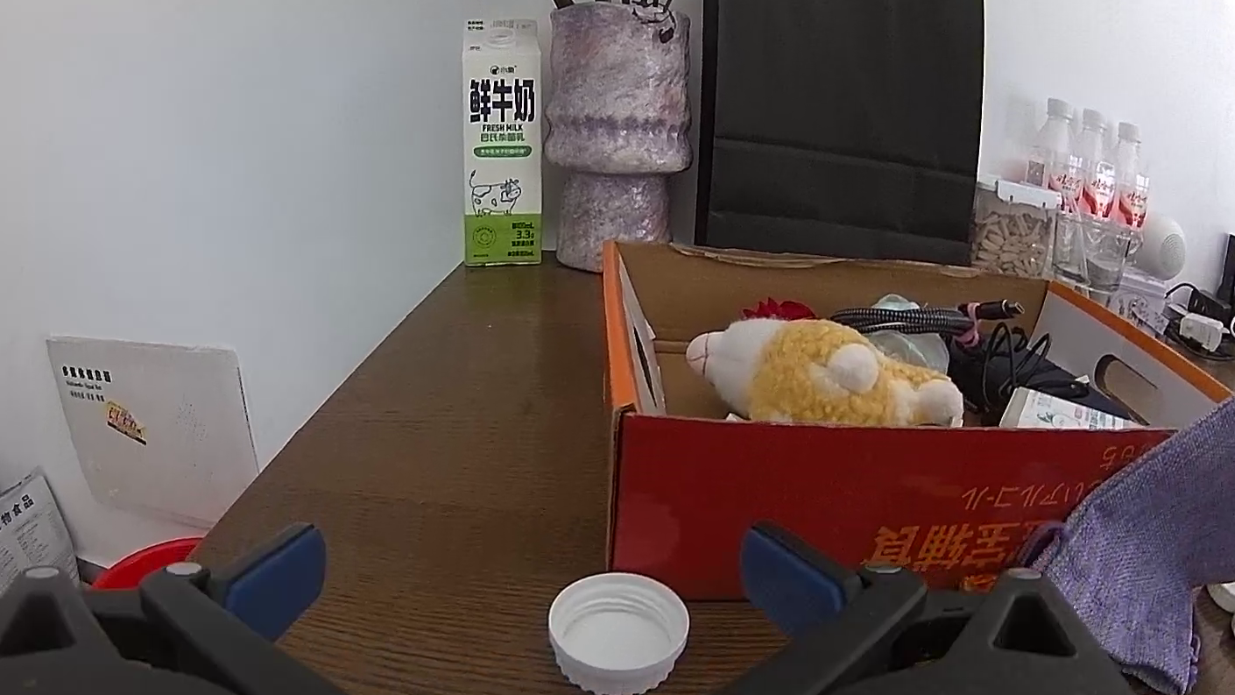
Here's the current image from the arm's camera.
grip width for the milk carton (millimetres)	71
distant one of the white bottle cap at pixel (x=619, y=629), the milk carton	milk carton
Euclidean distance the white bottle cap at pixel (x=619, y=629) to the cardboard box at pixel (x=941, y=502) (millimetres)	114
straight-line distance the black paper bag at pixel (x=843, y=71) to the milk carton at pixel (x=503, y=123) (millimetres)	314
